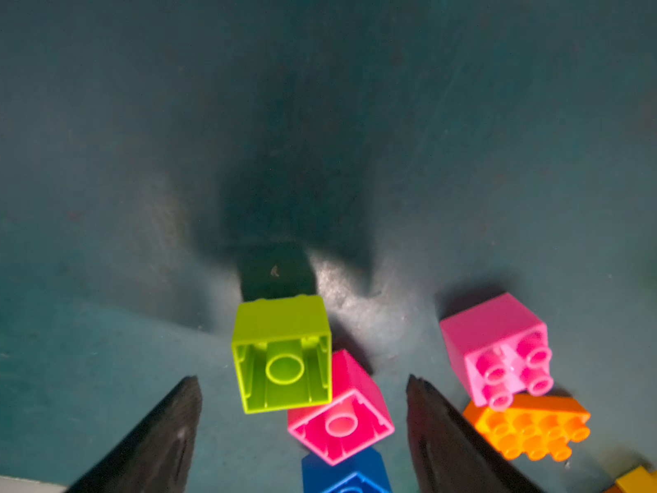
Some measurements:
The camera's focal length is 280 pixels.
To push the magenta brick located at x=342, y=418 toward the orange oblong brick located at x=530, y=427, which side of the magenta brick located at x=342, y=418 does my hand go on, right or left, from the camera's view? left
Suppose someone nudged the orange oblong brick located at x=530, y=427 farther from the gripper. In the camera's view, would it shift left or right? right
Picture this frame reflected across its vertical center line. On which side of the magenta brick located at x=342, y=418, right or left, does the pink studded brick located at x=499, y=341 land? left
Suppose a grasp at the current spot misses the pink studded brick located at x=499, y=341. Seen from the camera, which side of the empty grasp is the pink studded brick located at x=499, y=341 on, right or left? right
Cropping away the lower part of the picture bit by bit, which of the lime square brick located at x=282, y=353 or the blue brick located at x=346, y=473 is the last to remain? the lime square brick
